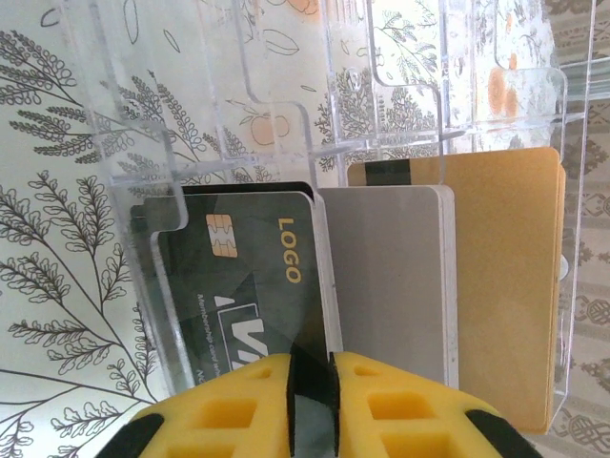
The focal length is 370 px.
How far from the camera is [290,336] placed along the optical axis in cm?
8.8

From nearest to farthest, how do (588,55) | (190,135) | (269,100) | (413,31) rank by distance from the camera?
(190,135) < (269,100) < (413,31) < (588,55)

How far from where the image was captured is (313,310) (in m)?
0.082

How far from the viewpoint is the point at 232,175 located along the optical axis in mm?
137

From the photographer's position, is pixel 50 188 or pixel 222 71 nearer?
pixel 50 188

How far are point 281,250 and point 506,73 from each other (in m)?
0.358

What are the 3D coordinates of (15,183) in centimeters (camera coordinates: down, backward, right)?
(-1.1, -9.2, -7.3)

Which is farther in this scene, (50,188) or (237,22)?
(237,22)

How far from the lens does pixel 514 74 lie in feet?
1.180

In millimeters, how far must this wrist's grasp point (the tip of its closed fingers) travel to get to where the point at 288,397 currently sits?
18

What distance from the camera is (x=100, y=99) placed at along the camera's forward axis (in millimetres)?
103

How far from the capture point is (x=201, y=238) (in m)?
0.092

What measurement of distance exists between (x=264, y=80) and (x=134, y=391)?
4.67 inches

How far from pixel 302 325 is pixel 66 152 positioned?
0.255 ft

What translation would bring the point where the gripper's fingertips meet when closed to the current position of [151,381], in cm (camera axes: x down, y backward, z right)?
(1.5, -2.9, -5.3)

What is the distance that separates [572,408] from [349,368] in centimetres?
51.4

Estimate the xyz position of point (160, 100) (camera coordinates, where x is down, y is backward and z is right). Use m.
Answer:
(-0.040, -0.115, -0.046)

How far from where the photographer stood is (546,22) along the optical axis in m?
0.433

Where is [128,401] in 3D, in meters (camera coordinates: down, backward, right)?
(0.055, -0.117, -0.057)

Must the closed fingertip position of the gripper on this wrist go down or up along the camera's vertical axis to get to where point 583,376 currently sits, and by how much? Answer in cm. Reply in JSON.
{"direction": "down", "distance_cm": 14.3}

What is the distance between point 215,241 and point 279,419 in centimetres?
4.3

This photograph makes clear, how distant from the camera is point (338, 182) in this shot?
7.15 inches

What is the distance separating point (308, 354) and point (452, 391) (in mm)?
33

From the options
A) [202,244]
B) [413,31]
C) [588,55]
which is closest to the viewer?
[202,244]

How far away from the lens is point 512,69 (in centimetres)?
35.6

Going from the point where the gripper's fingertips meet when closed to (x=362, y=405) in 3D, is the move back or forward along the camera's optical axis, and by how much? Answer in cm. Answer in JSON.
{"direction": "back", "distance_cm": 2.7}

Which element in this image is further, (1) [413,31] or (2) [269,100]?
(1) [413,31]
